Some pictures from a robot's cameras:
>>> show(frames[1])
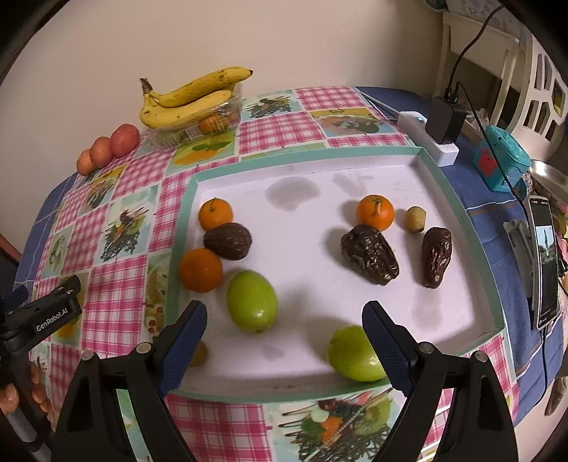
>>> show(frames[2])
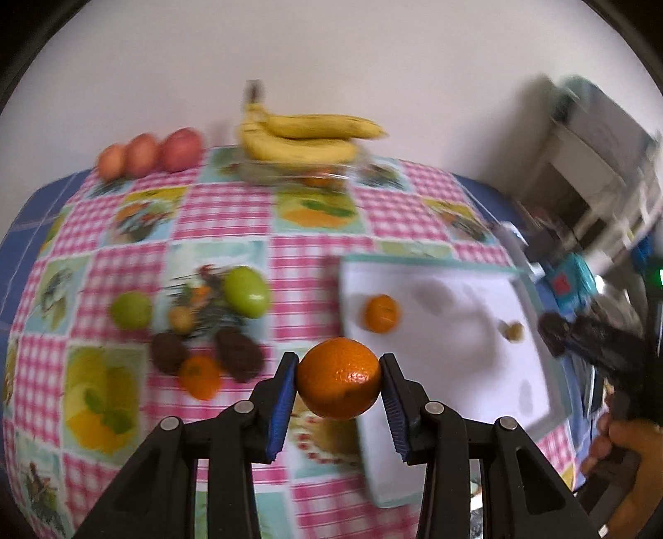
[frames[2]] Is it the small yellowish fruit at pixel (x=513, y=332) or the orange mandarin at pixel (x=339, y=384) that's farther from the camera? the small yellowish fruit
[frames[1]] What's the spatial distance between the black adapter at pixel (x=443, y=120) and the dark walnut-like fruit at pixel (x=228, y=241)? 0.314 metres
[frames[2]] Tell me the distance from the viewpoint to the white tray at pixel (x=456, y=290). 0.292 metres
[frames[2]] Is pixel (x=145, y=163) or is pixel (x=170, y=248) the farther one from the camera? pixel (x=145, y=163)
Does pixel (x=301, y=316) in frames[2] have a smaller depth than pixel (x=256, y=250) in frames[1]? no
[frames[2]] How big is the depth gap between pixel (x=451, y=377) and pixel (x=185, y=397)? 0.055 metres
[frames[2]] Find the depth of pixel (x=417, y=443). 0.063 metres
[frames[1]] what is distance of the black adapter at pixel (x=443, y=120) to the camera 0.199 metres
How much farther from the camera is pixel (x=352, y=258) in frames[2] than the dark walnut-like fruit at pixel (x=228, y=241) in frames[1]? 0.072 metres
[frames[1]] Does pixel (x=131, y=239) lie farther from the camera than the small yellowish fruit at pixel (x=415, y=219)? yes
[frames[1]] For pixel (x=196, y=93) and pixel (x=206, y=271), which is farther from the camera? pixel (x=196, y=93)
